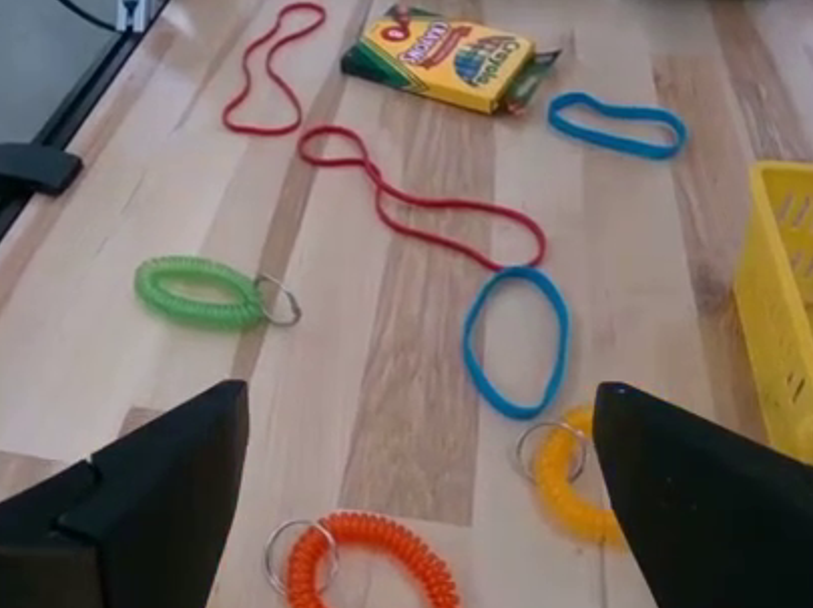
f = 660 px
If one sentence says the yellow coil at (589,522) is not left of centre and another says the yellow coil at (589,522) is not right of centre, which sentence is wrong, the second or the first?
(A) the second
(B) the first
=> (A) the second
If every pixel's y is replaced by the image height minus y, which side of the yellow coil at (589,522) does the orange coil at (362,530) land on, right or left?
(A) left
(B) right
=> (A) left
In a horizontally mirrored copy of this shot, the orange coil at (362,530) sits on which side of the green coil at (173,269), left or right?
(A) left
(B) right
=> (A) left
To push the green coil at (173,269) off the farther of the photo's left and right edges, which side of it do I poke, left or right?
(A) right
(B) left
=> (B) left
